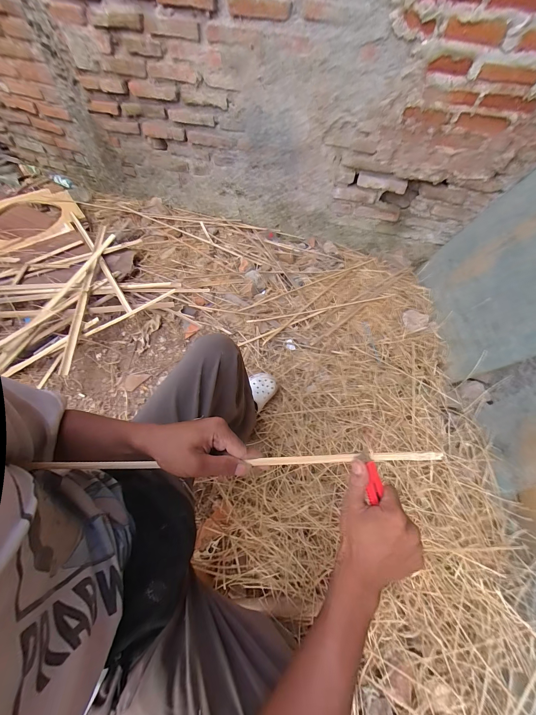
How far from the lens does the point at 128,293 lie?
3.719 ft

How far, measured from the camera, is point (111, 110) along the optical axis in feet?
4.17

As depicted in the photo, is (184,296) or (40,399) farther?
(184,296)

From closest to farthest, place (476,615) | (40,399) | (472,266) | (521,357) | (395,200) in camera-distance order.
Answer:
(40,399)
(476,615)
(521,357)
(472,266)
(395,200)

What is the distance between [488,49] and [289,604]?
1.71 metres

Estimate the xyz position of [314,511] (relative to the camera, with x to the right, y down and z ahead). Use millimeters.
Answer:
(126, 422, 721)

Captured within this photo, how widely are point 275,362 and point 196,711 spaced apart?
855mm

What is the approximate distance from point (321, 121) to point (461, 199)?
2.296 feet

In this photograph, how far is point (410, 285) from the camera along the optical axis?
1.26 meters

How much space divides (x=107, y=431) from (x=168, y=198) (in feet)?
5.18

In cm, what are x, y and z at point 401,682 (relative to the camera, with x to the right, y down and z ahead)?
(29.6, 72.1, 58.4)

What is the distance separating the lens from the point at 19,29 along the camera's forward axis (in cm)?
116.3

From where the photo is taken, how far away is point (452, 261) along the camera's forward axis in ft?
3.91

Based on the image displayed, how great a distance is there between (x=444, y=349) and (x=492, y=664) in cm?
88.4

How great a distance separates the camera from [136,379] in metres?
0.99

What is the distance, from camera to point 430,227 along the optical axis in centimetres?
128.1

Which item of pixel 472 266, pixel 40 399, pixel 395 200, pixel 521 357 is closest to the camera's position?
pixel 40 399

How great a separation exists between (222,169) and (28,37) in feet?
3.18

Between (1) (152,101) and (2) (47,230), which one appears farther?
(2) (47,230)

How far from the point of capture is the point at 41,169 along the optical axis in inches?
64.36

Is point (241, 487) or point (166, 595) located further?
point (241, 487)

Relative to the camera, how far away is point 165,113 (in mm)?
1208

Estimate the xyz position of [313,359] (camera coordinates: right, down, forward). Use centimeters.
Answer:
(18.3, 0.9, 107.3)
